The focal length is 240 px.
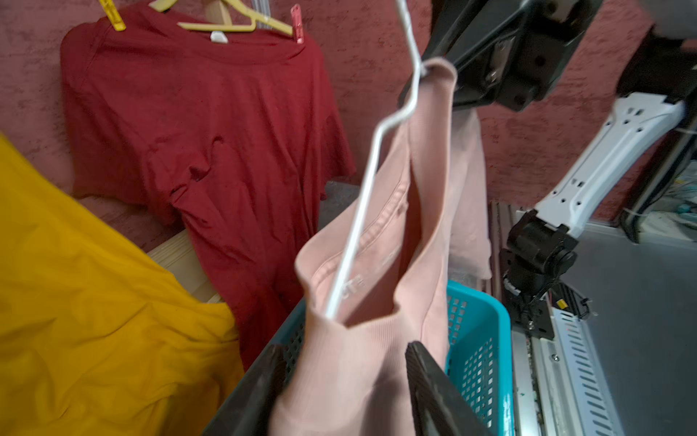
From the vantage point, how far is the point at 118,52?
373mm

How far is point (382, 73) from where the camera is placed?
2.254 feet

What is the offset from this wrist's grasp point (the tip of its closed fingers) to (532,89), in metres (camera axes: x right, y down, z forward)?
(0.129, -0.132, 0.074)

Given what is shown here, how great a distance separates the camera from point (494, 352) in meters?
0.293

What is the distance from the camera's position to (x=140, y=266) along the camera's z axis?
38.8cm

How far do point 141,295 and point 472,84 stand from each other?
1.650 feet

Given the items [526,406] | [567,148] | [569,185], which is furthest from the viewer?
[567,148]

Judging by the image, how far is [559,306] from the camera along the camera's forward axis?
1.493ft

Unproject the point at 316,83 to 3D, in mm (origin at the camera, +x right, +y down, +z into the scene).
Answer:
(-61, -259, 510)

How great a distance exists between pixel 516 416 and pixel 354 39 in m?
0.814

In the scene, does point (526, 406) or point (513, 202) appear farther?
point (513, 202)

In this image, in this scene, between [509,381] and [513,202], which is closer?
[509,381]

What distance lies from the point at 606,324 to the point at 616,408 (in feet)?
0.471

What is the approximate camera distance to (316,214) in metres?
0.540

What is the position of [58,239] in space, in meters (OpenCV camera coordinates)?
(-0.398, 0.030, 0.338)

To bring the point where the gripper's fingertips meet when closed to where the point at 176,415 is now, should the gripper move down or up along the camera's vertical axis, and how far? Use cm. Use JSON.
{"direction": "down", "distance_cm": 19.1}

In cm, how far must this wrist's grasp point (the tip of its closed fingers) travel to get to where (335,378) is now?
1.5

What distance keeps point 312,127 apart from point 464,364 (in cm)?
48.1

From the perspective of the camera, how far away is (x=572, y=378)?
356 mm

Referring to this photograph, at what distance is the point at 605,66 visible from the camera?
50.8cm

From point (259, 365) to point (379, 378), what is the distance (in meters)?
0.045

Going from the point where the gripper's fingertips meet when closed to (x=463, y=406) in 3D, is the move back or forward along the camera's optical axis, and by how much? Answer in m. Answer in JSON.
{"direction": "back", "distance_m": 0.031}

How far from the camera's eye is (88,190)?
0.442 meters

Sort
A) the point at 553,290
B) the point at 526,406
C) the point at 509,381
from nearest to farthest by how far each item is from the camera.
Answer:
the point at 509,381
the point at 526,406
the point at 553,290

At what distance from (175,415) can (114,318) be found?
0.160m

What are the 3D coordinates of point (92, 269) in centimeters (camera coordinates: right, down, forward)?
(-37.1, 7.3, 35.7)

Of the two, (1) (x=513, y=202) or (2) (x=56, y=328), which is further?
(1) (x=513, y=202)
